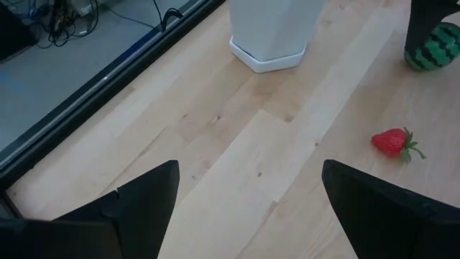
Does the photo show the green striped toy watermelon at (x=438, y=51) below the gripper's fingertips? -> No
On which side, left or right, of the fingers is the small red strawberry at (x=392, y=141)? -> Right
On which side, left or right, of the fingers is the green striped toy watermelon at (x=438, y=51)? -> Right
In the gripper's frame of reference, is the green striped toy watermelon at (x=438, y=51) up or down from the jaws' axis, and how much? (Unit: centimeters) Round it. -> Up: 5 cm
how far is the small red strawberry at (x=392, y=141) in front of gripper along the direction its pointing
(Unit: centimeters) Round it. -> About 16 cm
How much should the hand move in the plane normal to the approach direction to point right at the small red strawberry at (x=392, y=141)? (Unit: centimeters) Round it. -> Right: 18 cm, down: 5 cm
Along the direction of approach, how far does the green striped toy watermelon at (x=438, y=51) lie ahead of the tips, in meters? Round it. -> About 0.23 m
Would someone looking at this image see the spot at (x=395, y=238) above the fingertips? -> No
